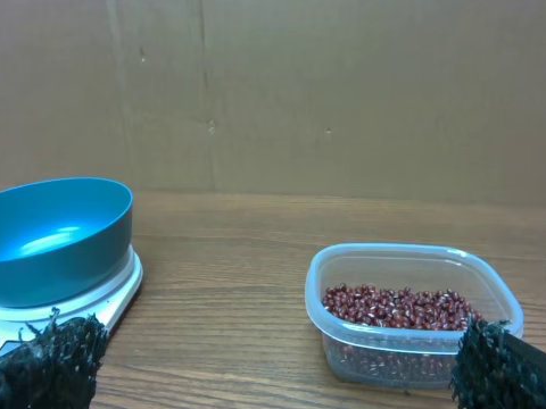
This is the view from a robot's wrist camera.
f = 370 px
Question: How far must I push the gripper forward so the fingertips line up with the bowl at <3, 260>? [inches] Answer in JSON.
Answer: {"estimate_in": 6.3}

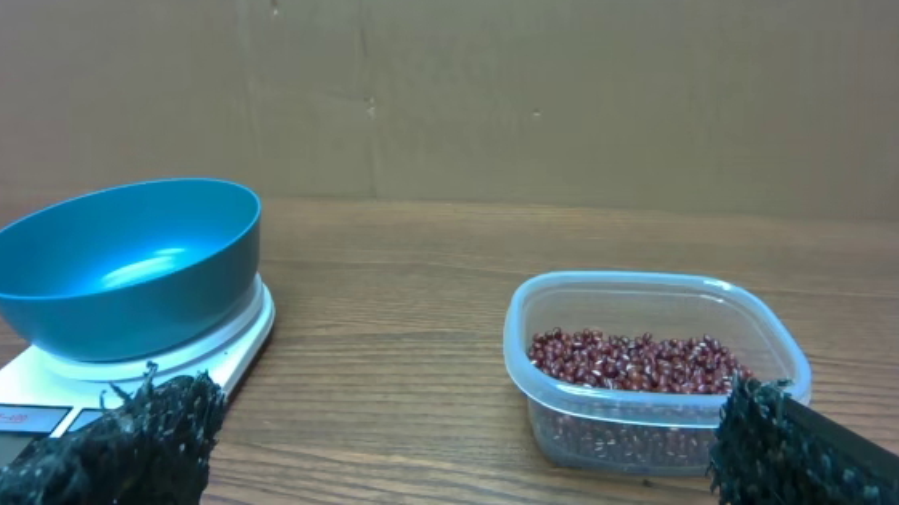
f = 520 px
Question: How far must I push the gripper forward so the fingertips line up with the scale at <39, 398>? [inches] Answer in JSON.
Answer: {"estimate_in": 6.5}

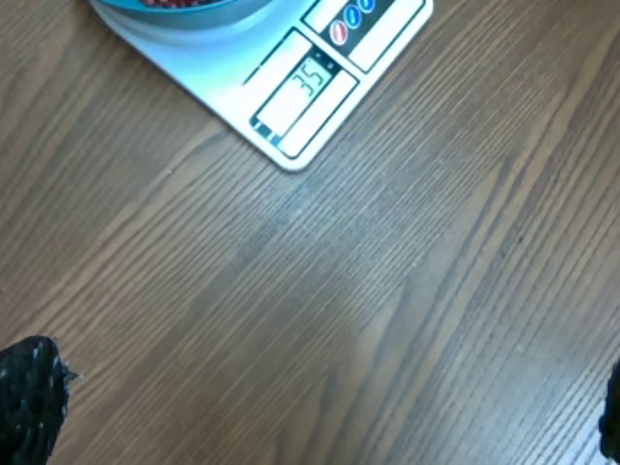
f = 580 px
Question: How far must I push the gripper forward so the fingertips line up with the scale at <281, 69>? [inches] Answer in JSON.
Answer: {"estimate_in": 11.1}

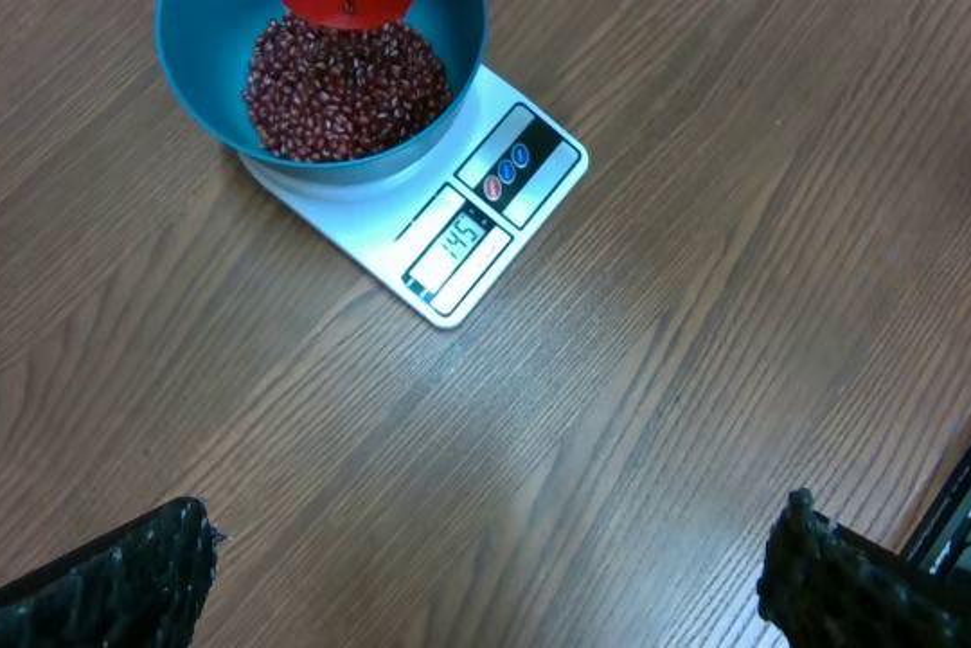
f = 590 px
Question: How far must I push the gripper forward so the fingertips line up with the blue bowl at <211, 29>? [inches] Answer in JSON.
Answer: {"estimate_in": 11.2}

